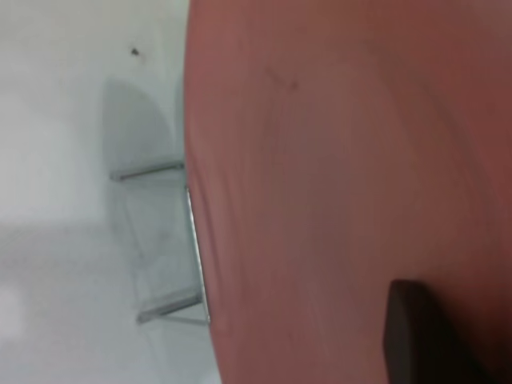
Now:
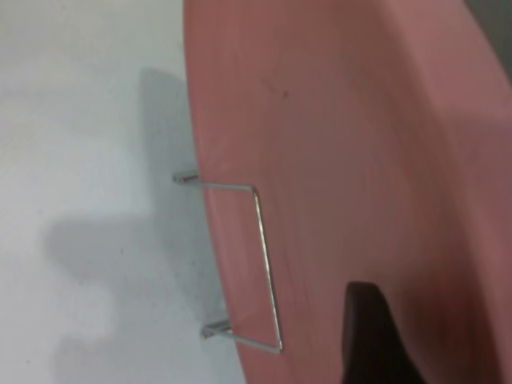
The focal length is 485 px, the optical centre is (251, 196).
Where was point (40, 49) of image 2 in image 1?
out of view
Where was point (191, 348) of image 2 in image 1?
[130, 323]
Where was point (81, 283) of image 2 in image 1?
[27, 261]
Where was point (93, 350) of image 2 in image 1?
[36, 324]
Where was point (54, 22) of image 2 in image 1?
[10, 15]
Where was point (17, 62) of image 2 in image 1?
out of view
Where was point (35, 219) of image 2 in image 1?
out of view
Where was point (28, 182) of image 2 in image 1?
out of view
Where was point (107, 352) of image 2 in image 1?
[50, 325]
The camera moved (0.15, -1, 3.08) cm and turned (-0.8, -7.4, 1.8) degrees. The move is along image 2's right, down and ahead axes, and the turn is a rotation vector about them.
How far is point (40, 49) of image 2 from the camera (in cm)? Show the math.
Same point in image 1: out of view, so can't triangulate
Estimated depth ≈ 25.2 cm
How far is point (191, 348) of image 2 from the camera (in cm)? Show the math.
Same point in image 1: (130, 323)
Lens distortion: small
With the camera's turn undone = (130, 323) rotated by (0.8, 7.4, -1.8) degrees = (199, 316)
Parallax in y = 316 - 348 = -32 px
Pixels from centre = 316 - 196 = 120 px
Depth = (focal length * move down - pixels from centre * move ahead) / parallax = (485 * (-1) - 120 * 3.08) / (-32) = (-485 - 369.6) / (-32) = -854.6 / (-32) = 26.7 cm
